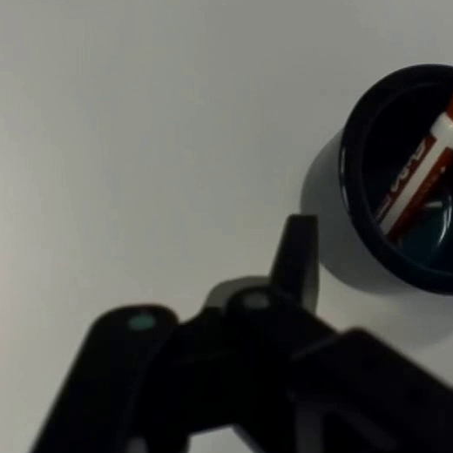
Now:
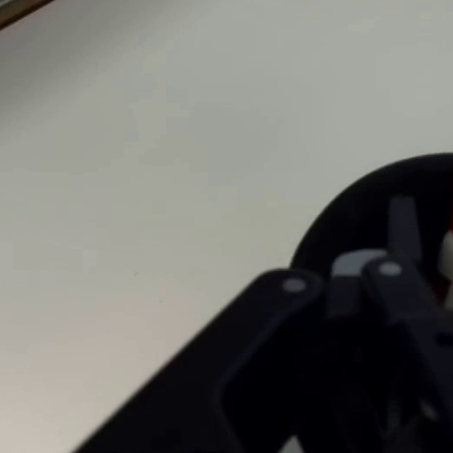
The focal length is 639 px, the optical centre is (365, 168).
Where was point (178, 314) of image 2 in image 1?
[254, 110]
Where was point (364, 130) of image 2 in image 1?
[408, 29]
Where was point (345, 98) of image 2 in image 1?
[402, 2]
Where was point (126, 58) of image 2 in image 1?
out of view
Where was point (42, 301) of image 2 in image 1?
[173, 74]
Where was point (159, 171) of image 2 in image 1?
[263, 12]
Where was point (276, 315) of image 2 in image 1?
on the gripper
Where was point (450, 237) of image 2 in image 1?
[441, 115]
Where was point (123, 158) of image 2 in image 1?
out of view
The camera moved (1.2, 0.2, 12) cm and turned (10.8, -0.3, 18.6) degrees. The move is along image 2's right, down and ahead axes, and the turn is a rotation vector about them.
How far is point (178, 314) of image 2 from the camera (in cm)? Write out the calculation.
Match in image 1: (254, 110)
Lens distortion: small
With the camera's turn undone = (254, 110) rotated by (-10.8, 0.3, -18.6) degrees = (263, 267)
Shift in x = 263 − 178 = 85 px
Pixels from centre = 263 − 365 = -102 px
Depth = (focal length × move right − pixels from centre × move ahead) / shift = (639 × 1.2 − (-102) × 12) / 85 = (766.8 − (-1224)) / 85 = 1990.8 / 85 = 23.4 cm
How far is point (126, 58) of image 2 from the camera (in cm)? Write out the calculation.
Match in image 1: out of view, so can't triangulate
Depth ≈ 28.5 cm
